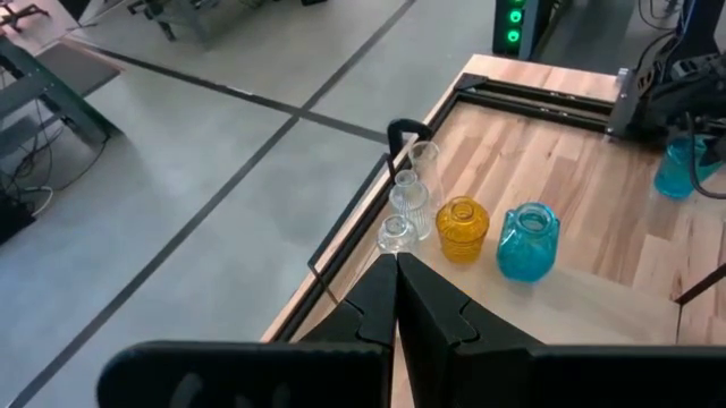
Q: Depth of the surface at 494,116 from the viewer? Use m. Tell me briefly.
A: About 0.80 metres from the camera.
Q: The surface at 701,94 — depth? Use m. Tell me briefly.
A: Close to 0.46 metres.
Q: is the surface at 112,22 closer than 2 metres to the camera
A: No.
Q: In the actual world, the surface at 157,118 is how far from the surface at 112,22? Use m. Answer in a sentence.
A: That's roughly 2.28 metres.
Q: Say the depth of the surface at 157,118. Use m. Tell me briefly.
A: 2.66 metres, roughly.
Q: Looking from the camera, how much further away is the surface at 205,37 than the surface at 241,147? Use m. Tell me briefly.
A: Just about 0.93 metres.
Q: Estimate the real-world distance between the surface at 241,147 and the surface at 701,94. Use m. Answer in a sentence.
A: I get 2.19 metres.
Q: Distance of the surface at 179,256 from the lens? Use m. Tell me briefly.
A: Roughly 1.84 metres.
